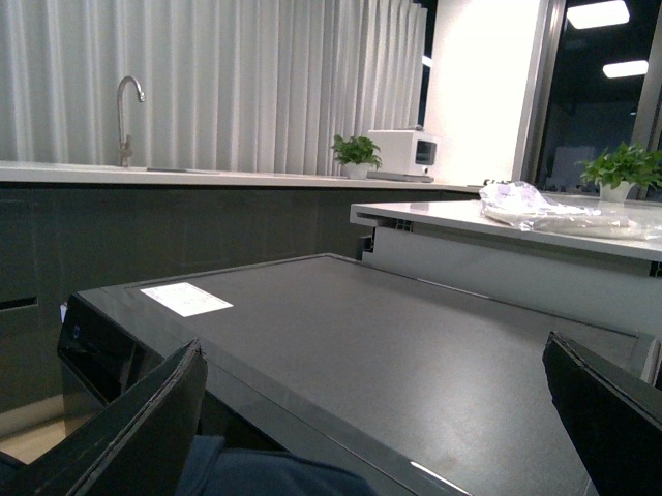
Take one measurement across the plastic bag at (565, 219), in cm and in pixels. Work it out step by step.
Actual size ≈ 27.9 cm
Endpoints: (480, 192), (628, 239)
Size in the image = √((628 − 480)² + (239 − 192)²) = 155 px
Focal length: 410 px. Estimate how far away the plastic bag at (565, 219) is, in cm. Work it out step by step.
Distance from the camera = focal length × actual size / size in the image = 410 × 27.9 / 155 = 73.8 cm
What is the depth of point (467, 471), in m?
0.300
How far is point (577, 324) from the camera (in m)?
0.646
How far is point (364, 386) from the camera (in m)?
0.410
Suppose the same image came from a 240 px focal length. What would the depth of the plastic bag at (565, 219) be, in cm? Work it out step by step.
Distance from the camera = focal length × actual size / size in the image = 240 × 27.9 / 155 = 43.2 cm
